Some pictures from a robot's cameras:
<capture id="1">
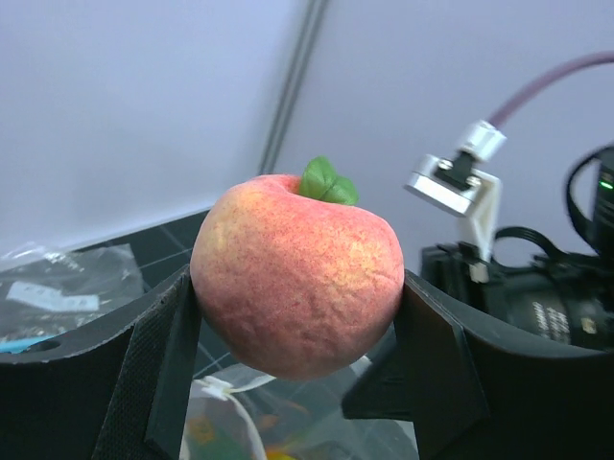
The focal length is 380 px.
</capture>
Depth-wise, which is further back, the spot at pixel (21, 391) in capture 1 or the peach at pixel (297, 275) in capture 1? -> the peach at pixel (297, 275) in capture 1
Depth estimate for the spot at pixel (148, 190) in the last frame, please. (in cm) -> approx. 68.7 cm
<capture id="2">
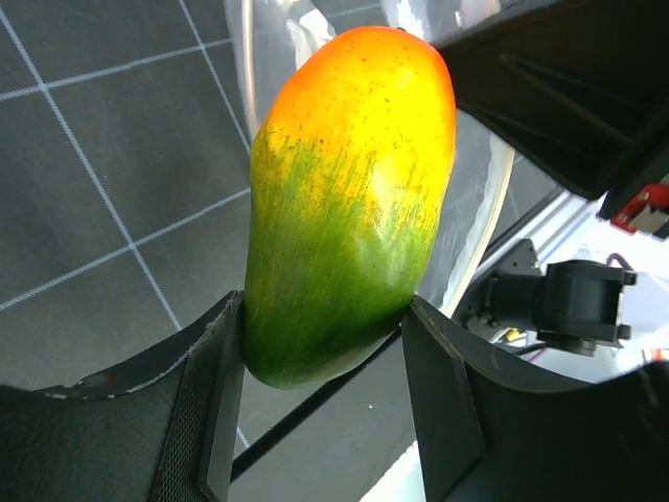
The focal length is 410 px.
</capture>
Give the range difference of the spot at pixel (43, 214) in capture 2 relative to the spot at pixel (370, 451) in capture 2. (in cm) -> approx. -14.2 cm
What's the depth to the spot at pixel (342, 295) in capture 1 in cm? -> approx. 10.6 cm
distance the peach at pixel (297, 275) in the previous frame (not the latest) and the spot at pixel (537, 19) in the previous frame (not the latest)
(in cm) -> approx. 62.6 cm
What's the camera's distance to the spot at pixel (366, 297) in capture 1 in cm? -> approx. 10.9 cm
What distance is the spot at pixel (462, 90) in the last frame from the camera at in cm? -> approx. 14.4 cm
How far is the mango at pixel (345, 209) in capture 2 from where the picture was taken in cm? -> approx. 10.9 cm
